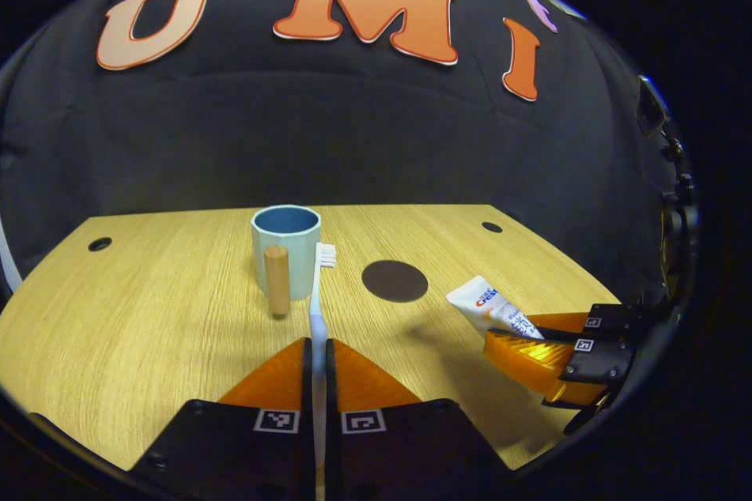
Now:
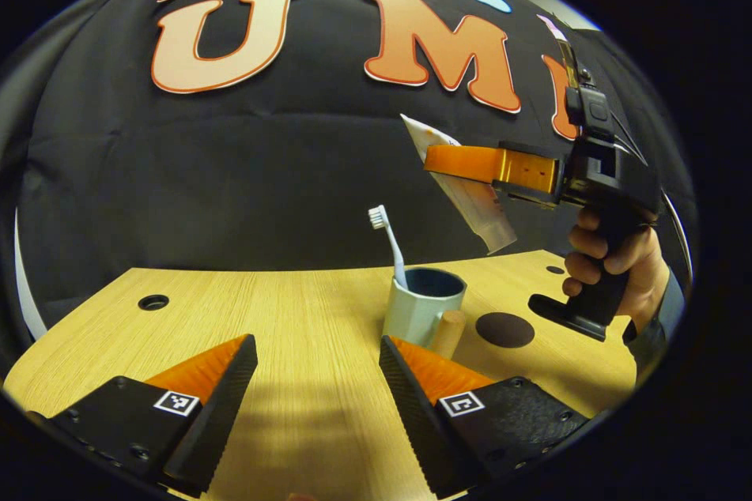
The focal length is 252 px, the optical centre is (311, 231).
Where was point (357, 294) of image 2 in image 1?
hidden
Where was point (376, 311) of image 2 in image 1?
hidden
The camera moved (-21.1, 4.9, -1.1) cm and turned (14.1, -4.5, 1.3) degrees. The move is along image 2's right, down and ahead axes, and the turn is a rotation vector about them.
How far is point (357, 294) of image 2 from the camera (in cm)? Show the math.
Match in image 1: hidden, so can't triangulate
Depth by eye ≈ 41.9 cm
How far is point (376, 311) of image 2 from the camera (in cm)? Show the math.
Match in image 1: hidden, so can't triangulate
Depth by eye ≈ 36.4 cm
